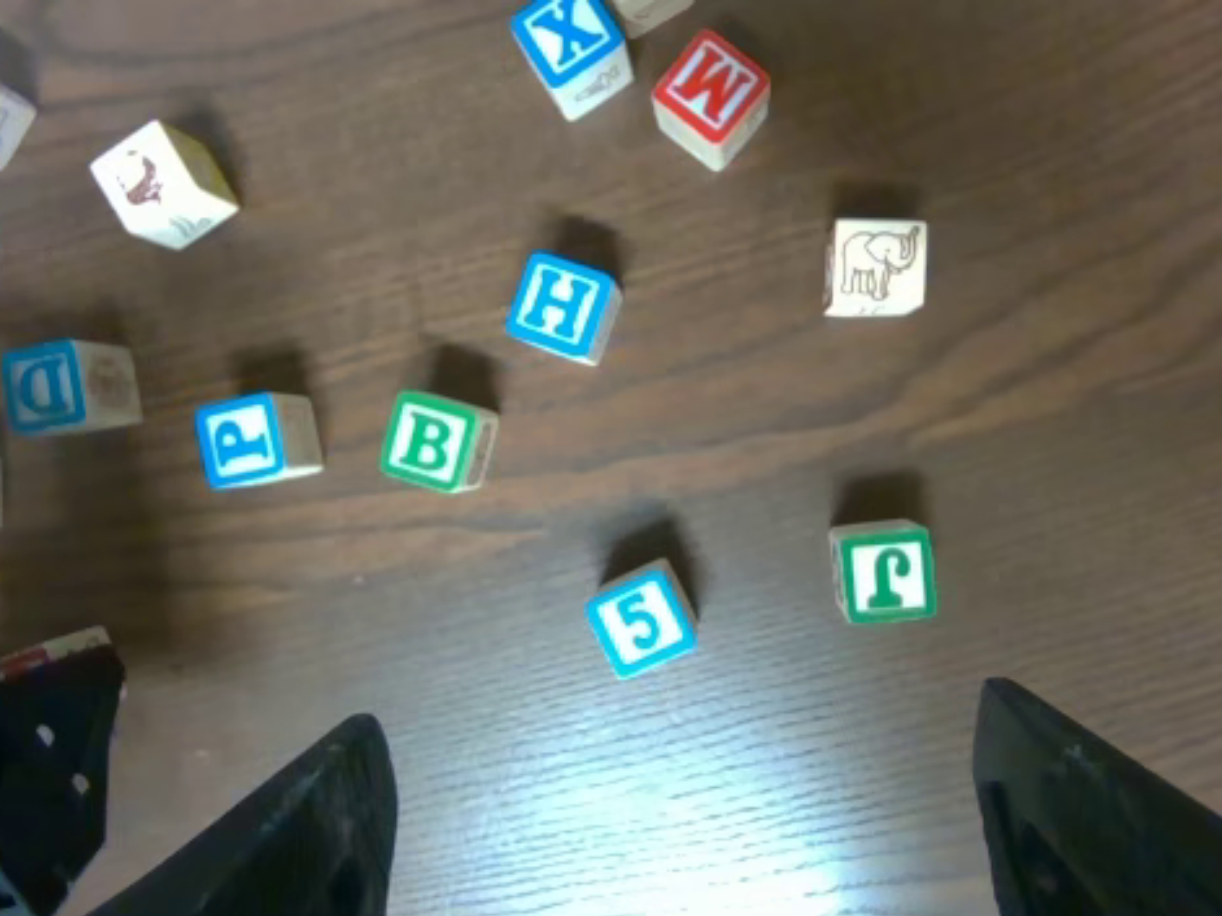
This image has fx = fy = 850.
1. What's the grasp width for the green-lettered block located at x=439, y=439?
A. 98 mm
B. 159 mm
C. 60 mm
D. 37 mm
D
2. To pick up the blue-edged block located at x=566, y=307, how wide is it across?
A. 62 mm
B. 34 mm
B
